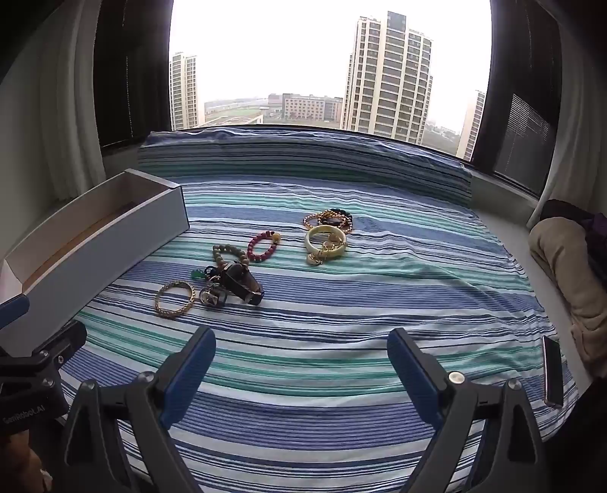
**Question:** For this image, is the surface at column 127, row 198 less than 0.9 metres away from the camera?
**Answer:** Yes

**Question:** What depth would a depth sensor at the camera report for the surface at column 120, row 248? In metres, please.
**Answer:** 0.320 metres

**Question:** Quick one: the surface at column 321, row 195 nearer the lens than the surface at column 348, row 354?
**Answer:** No

